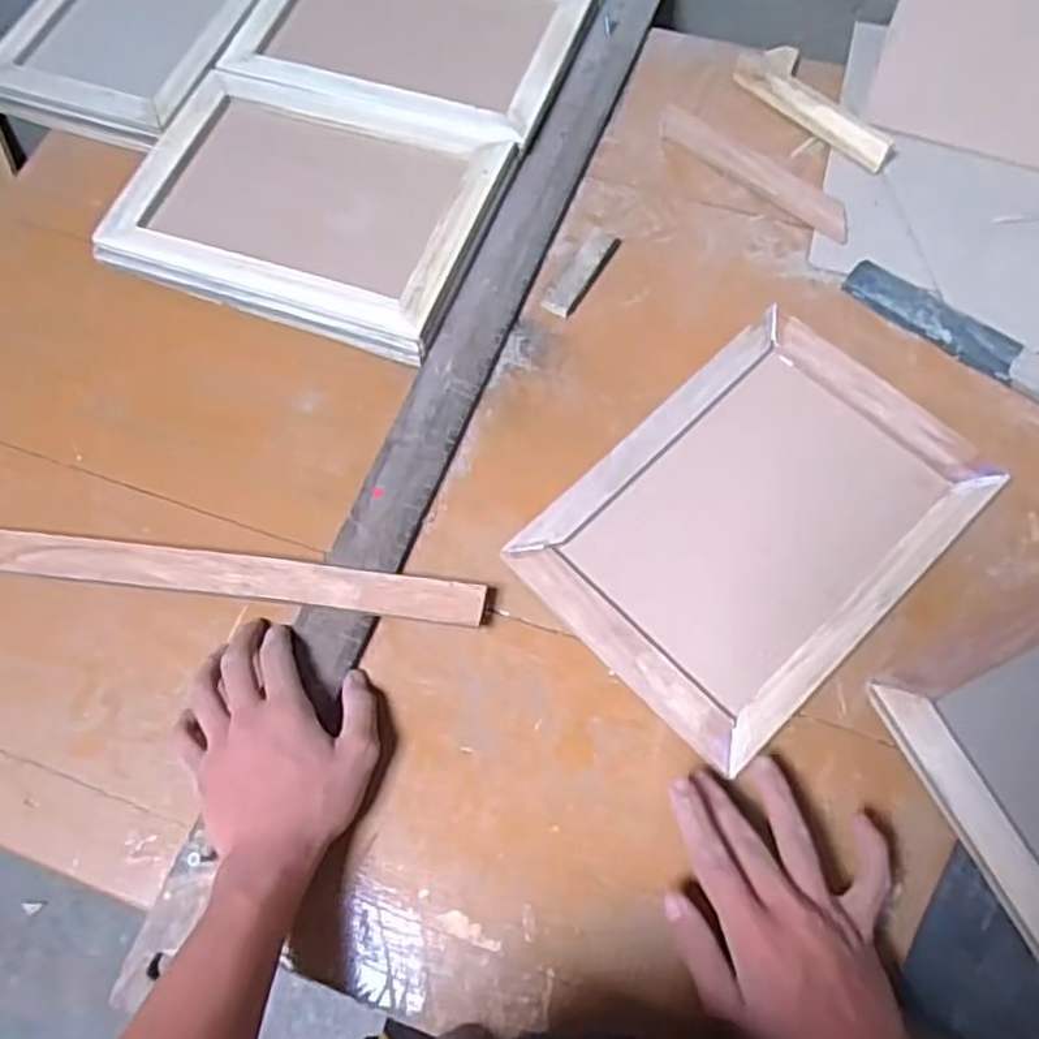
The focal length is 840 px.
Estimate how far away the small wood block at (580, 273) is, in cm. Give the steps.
Endpoints: (610, 232), (551, 313)
Real size ≈ 8.3 cm
Size in the image = √((610 - 551)² + (313 - 232)²) = 100 px
Distance = focal length · real size / size in the image = 840 · 8.3 / 100 = 69.7 cm
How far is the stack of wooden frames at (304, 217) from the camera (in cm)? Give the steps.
Endpoints: (147, 154), (470, 258)
Real size ≈ 28.3 cm
Size in the image = √((470 - 147)² + (258 - 154)²) = 339 px
Distance = focal length · real size / size in the image = 840 · 28.3 / 339 = 70.1 cm
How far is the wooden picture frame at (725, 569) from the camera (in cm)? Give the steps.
Endpoints: (881, 380), (609, 672)
Real size ≈ 27.9 cm
Size in the image = √((881 - 609)² + (672 - 380)²) = 399 px
Distance = focal length · real size / size in the image = 840 · 27.9 / 399 = 58.7 cm
